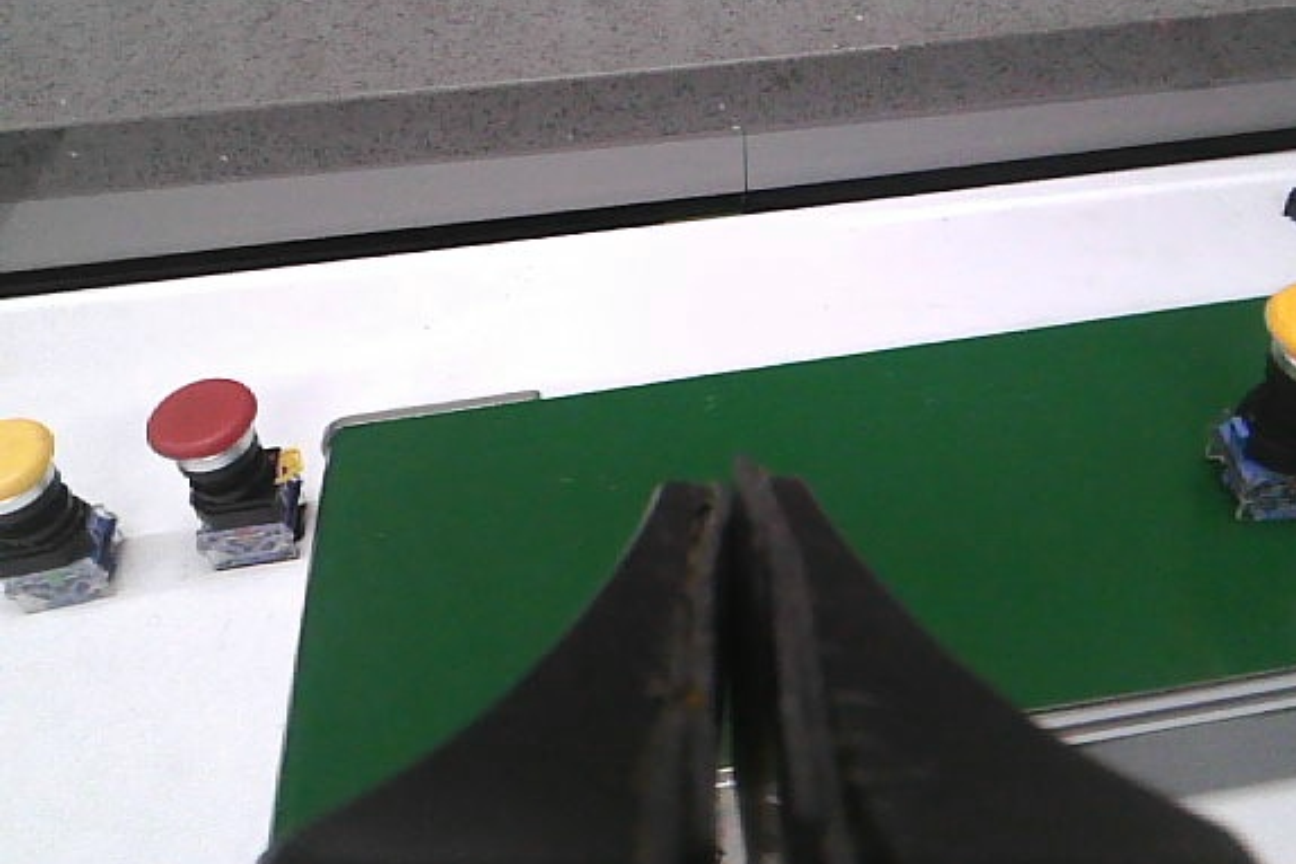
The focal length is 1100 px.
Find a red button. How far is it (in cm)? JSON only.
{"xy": [204, 416], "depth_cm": 40.6}
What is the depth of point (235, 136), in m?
0.534
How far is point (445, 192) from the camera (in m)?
0.579
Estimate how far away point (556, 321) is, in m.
0.545
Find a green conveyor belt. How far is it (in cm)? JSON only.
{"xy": [1017, 477], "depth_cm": 37.6}
